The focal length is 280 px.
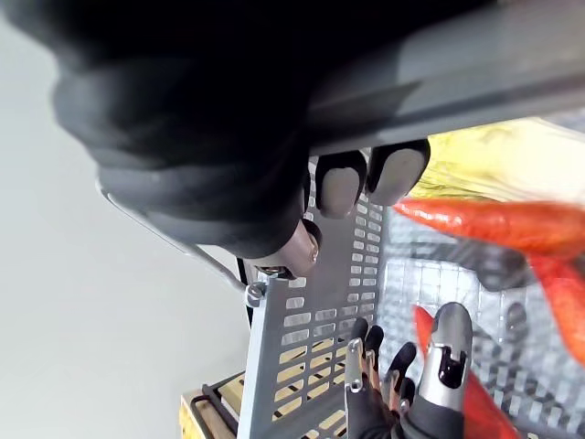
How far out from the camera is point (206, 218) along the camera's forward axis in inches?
2.73

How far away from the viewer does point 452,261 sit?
0.307 m

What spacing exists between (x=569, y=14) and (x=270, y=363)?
0.238 meters

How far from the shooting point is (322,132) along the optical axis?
7.3 cm

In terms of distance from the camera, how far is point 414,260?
33.5 centimetres

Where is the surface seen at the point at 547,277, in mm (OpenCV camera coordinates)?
(212, 38, 222)

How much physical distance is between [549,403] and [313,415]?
0.217 m

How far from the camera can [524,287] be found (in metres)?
0.261

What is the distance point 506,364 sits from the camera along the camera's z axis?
10.68 inches

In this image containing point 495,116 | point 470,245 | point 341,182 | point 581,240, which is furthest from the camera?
point 470,245

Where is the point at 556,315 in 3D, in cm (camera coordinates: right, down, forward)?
(21.6, 6.8, 21.7)

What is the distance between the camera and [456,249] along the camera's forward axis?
0.304 meters

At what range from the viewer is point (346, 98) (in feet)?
0.210

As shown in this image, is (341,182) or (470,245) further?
(470,245)

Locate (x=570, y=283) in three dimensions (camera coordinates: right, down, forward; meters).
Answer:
(0.219, 0.041, 0.207)

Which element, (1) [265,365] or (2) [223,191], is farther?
(1) [265,365]

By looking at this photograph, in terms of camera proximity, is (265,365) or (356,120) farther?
(265,365)

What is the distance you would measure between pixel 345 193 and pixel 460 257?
0.265m

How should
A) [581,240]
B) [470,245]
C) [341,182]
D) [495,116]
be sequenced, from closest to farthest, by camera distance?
[495,116], [341,182], [581,240], [470,245]

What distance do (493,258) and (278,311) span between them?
0.741ft

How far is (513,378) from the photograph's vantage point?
26.7 centimetres

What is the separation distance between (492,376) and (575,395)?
0.065m

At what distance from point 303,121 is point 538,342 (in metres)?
0.325
